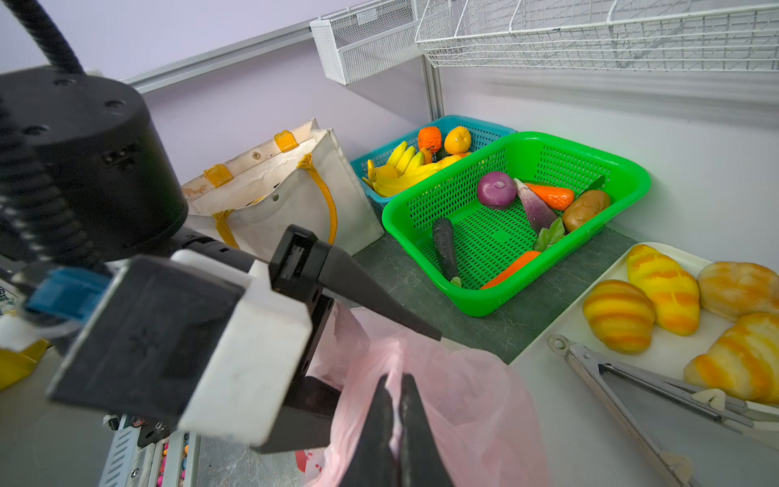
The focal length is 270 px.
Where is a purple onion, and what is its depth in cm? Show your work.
Pixel: (496, 191)
Edge pixels: (477, 190), (516, 190)
Size in the image = 516 − 477 = 39 px
Actual size ≈ 7.2 cm
Depth = focal length × actual size / size in the image = 270 × 7.2 / 39 = 49.8 cm
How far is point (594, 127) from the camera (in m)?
0.466
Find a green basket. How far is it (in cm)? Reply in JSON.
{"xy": [493, 234], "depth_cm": 51.3}
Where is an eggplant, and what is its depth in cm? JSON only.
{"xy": [442, 225], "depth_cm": 50.3}
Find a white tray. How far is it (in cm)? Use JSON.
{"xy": [593, 455], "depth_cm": 26.5}
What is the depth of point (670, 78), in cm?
35.8
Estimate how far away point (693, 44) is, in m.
0.222
